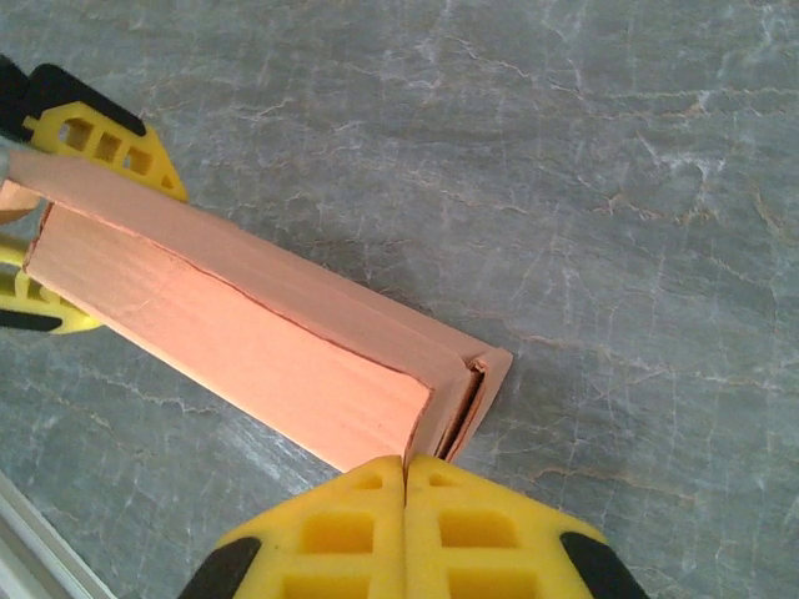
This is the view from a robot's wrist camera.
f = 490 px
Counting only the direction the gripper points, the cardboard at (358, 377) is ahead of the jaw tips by 1.4 centimetres.
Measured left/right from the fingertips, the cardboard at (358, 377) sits 1.0 centimetres left.
